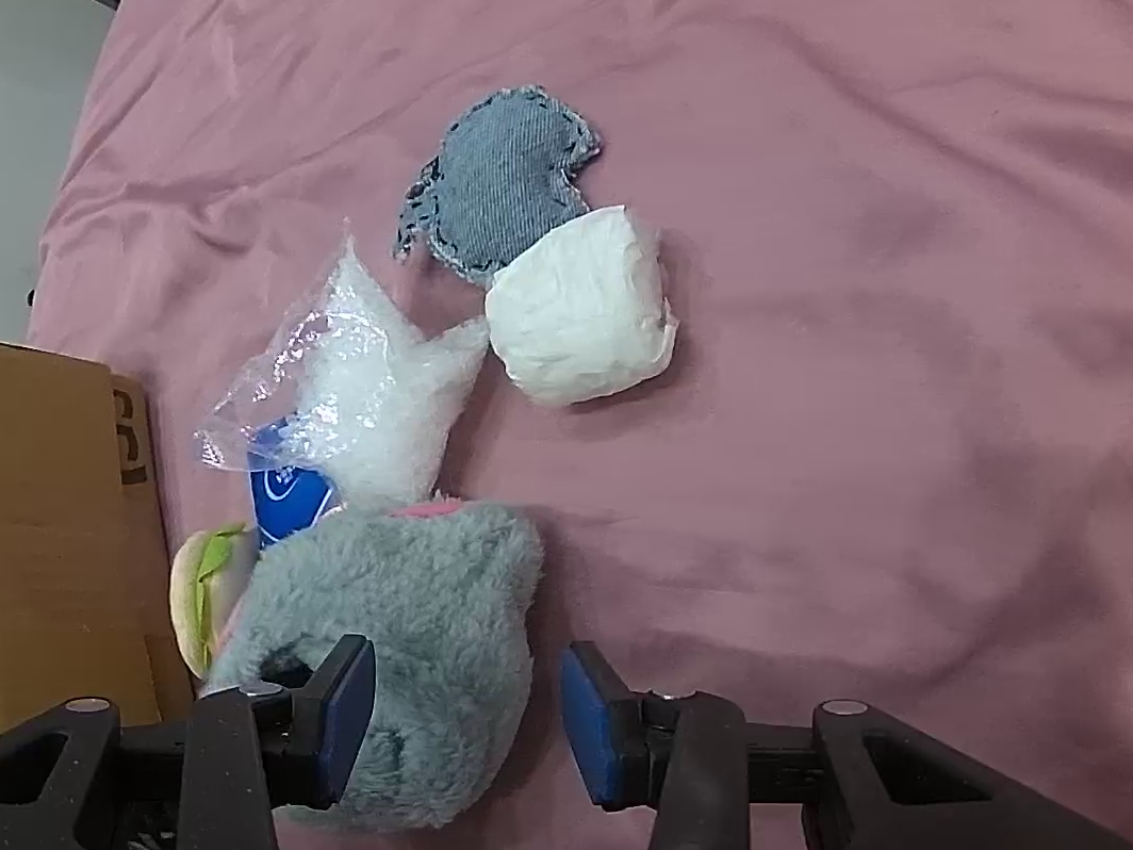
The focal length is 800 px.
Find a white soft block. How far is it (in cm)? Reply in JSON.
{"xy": [580, 317], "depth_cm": 18.1}
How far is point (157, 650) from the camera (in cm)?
30.2
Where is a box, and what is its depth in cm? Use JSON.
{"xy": [25, 524], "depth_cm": 27.8}
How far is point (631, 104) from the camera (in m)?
0.212
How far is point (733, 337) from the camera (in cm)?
18.2
